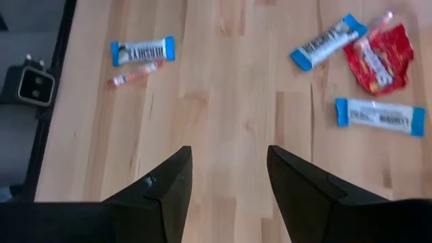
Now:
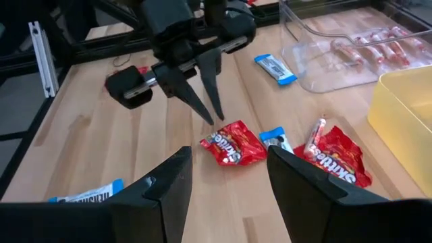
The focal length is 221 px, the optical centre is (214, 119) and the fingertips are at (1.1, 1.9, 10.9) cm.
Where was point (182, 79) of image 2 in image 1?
out of view
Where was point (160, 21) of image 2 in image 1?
out of view
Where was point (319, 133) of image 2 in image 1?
[379, 29]
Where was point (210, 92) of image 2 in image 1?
out of view
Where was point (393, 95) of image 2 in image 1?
out of view
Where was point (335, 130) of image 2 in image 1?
[398, 29]
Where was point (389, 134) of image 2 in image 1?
out of view
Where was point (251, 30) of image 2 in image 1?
out of view
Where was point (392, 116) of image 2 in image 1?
out of view
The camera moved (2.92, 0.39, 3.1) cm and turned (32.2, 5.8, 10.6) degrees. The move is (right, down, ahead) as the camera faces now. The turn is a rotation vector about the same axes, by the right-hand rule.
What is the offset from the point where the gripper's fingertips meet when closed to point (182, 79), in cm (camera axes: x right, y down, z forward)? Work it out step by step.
Match in image 1: out of view, so can't triangulate
Depth by eye ≈ 25.1 cm
Right of the camera = (x - centre x) × depth / focal length = (182 - 214) × 25.1 / 221 = -3.6 cm
Down from the camera = (y - centre y) × depth / focal length = (79 - 119) × 25.1 / 221 = -4.5 cm
Offset = (right, down, depth) - fingertips = (-3.6, -4.5, 25.1) - (1.1, 1.9, 10.9) = (-4.7, -6.4, 14.2) cm
Is that point where the fingertips would close? no
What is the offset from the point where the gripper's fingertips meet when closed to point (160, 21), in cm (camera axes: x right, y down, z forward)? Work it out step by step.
Match in image 1: out of view, so can't triangulate
Depth by eye ≈ 20.6 cm
Right of the camera = (x - centre x) × depth / focal length = (160 - 214) × 20.6 / 221 = -5.0 cm
Down from the camera = (y - centre y) × depth / focal length = (21 - 119) × 20.6 / 221 = -9.1 cm
Offset = (right, down, depth) - fingertips = (-5.0, -9.1, 20.6) - (1.1, 1.9, 10.9) = (-6.1, -11.0, 9.7) cm
Is that point where the fingertips would close? no
